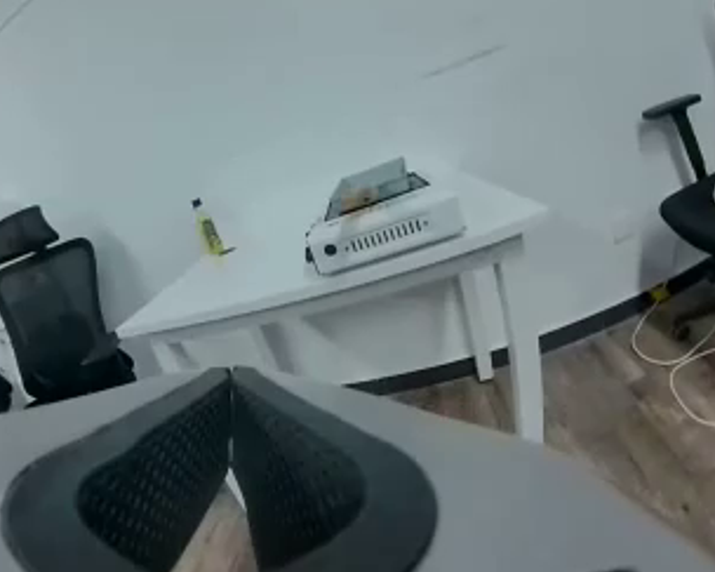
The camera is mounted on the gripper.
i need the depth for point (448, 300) That's 1352 millimetres.
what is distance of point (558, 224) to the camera Looks like 1237 millimetres.
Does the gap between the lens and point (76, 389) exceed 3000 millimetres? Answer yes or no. no
